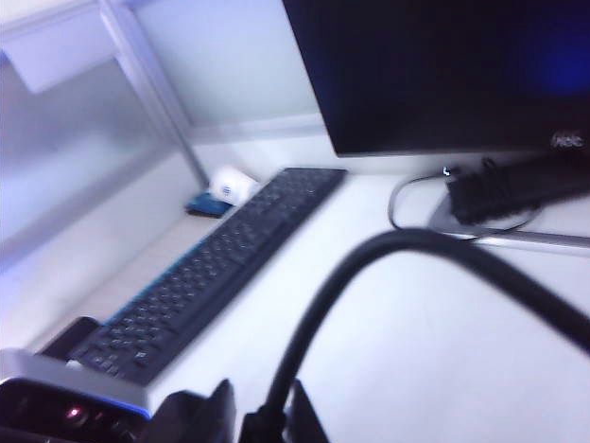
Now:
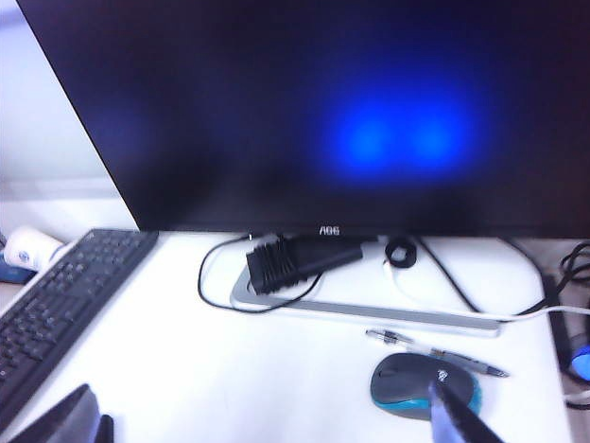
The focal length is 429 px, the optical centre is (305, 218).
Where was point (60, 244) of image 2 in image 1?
[255, 183]
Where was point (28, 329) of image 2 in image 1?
[232, 242]
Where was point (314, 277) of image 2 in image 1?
[530, 210]
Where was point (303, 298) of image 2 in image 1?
[519, 229]
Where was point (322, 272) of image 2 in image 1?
[541, 204]
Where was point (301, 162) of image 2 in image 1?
[544, 46]
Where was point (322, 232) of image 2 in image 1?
[558, 143]
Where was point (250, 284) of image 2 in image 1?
[450, 215]
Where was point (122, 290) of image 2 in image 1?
[313, 218]
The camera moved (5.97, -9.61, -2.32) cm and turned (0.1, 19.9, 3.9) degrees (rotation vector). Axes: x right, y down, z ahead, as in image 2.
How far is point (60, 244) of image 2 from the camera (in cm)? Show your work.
In image 1: (255, 183)
Lens distortion: small
Without the rotation = (255, 183) rotated by (-0.1, -19.9, -3.9) degrees = (88, 189)
Parallax in y = 189 - 244 = -55 px
Pixels from centre = 189 - 218 = -29 px
Depth = (focal length · move down - pixels from centre · move ahead) / parallax = (429 · (-9.61) - (-29) · (-2.32)) / (-55) = (-4122.69 - 67.28) / (-55) = -4189.97 / (-55) = 76.2 cm
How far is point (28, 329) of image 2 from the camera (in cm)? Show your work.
In image 1: (232, 242)
Lens distortion: small
Without the rotation = (232, 242) rotated by (-0.1, -19.9, -3.9) degrees = (64, 257)
Parallax in y = 257 - 329 = -72 px
Pixels from centre = 257 - 218 = 39 px
Depth = (focal length · move down - pixels from centre · move ahead) / parallax = (429 · (-9.61) - 39 · (-2.32)) / (-72) = (-4122.69 - (-90.48)) / (-72) = -4032.21 / (-72) = 56.0 cm
